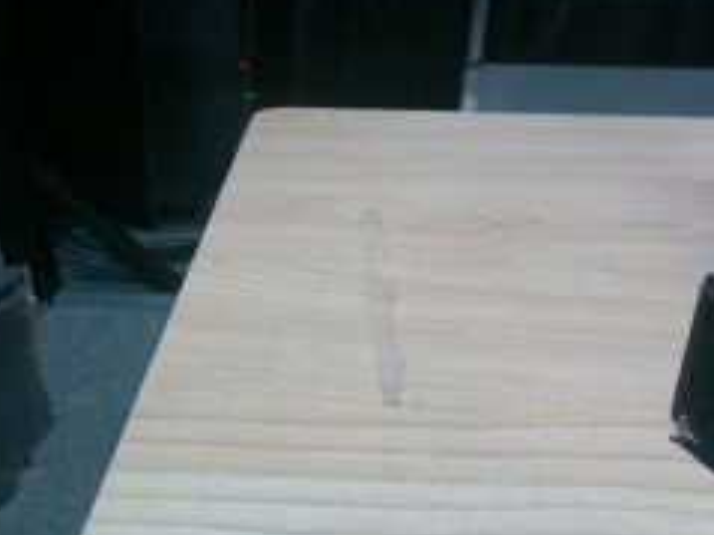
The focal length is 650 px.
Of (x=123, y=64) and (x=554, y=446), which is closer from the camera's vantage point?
(x=554, y=446)

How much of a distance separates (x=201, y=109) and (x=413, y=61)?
435mm

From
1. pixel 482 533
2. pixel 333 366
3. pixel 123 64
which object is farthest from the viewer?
pixel 123 64

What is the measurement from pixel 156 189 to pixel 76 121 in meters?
0.220

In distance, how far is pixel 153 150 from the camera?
1333mm

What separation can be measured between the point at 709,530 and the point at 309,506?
100 mm

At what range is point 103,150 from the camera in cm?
128.5

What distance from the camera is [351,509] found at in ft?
0.544

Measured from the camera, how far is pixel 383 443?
186mm

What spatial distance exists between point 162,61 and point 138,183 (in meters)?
0.261

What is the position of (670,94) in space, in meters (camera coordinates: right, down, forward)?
(0.589, -0.327, 1.279)

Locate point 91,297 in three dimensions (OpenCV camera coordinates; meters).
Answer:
(-0.490, 0.055, 1.157)

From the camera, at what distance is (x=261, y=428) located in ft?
0.618

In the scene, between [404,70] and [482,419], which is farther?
[404,70]

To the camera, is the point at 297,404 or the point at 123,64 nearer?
the point at 297,404

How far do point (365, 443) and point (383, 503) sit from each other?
2.1 cm

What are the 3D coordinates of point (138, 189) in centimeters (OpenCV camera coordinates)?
(-46.7, -16.6, 135.3)

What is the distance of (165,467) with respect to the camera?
17.3cm

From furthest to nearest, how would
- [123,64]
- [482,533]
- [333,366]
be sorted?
[123,64] > [333,366] > [482,533]

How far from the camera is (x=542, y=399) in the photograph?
0.682ft

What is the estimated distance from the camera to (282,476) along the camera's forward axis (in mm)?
174

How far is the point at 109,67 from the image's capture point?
1.222 metres

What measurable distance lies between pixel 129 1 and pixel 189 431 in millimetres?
1194
